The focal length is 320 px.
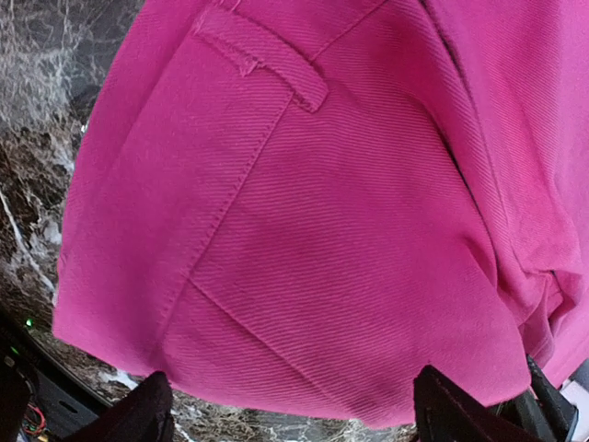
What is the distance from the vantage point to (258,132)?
100 millimetres

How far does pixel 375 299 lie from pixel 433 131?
7.2cm

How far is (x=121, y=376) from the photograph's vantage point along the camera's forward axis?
6.33 inches

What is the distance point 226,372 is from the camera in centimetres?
9.4

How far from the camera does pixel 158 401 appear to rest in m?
0.081

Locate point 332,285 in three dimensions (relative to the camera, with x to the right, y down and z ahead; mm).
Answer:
(15, 21, 103)

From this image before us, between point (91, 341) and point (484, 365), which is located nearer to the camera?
point (91, 341)

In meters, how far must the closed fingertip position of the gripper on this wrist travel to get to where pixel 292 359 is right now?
0.010

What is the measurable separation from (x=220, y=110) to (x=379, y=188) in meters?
0.065

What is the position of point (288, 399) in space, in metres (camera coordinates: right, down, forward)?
(0.001, 0.060, 0.095)

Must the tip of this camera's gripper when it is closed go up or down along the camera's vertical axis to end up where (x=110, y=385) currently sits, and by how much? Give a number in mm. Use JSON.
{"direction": "down", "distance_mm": 51}

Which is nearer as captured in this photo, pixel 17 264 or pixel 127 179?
pixel 127 179

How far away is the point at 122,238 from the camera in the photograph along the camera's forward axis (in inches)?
3.81

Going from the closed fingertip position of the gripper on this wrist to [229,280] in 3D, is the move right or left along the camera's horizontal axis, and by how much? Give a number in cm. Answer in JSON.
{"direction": "left", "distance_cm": 2.0}

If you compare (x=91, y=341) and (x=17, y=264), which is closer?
(x=91, y=341)

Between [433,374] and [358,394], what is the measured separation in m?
0.029

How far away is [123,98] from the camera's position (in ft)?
0.299

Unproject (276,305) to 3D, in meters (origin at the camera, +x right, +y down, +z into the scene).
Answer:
(-0.003, 0.026, 0.097)

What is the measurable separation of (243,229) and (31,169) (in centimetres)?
9.8

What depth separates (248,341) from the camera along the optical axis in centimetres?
9.4

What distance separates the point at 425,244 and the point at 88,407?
0.232 metres

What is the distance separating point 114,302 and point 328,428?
232 mm

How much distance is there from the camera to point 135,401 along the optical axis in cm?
7.0

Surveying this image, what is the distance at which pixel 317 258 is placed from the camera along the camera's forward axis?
10.4cm

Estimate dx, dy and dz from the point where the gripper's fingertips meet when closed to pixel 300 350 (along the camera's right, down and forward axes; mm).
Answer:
(2, -13, 3)
